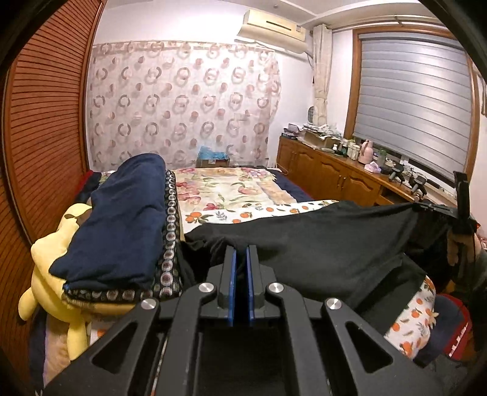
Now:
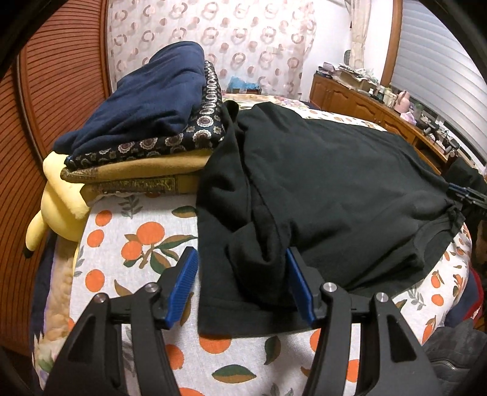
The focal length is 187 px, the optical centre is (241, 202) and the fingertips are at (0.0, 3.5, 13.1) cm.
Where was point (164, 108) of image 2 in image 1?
[135, 270]
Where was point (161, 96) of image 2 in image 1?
[130, 253]
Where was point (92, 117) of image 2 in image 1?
[76, 244]
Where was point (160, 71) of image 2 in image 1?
[126, 202]
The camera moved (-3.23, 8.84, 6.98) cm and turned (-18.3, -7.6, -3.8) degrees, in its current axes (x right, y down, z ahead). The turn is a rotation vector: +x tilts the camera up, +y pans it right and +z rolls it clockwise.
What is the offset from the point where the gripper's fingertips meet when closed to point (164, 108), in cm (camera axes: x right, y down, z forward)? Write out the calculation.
Match in image 1: (135, 270)
Lens distortion: too large to triangulate
Estimated depth ~ 13.8 cm
Right of the camera ~ -6.7 cm
Down from the camera ~ -8.2 cm
From the fingertips = (right, down, depth) - fingertips = (-6.7, -8.2, 13.8) - (0.0, 3.5, 13.1) = (-6.7, -11.7, 0.7) cm
Between the fingers? no
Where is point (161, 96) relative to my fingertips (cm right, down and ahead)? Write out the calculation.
Match in image 1: (130, 253)
Lens distortion: too large to triangulate
Estimated depth ~ 15.1 cm
Right of the camera ~ -7.9 cm
Down from the camera ~ -10.4 cm
From the fingertips = (right, down, depth) - fingertips = (-7.9, -10.4, 15.1) - (0.0, 3.5, 13.1) = (-7.9, -13.9, 2.0) cm
Between the fingers? no
